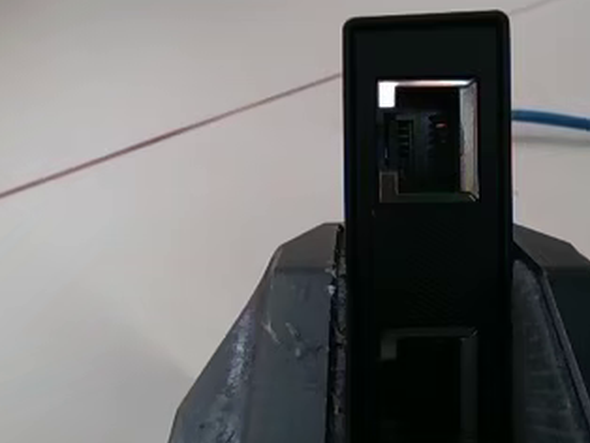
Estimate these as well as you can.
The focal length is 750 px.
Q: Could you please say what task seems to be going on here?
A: The gripper seems to be holding or positioning a black device with a square socket.
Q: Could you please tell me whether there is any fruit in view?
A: No, there is no fruit in view.
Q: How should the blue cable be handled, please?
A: Gently, without sharp bends or tugging.
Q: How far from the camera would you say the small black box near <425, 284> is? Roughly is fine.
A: 8 centimetres.
